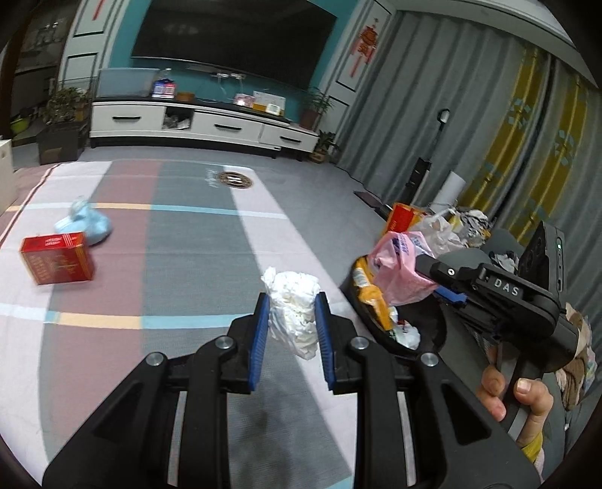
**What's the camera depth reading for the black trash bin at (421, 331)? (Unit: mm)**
386 mm.

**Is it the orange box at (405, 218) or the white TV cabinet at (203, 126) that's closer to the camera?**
The orange box.

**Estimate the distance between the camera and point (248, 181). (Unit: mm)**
509 mm.

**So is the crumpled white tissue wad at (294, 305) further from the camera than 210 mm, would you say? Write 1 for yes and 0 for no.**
0

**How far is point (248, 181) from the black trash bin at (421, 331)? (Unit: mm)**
496 mm.

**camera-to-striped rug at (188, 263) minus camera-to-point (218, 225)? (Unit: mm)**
-81 mm.

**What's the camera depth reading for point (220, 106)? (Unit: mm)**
1587 mm.

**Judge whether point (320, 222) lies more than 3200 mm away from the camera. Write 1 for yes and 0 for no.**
0

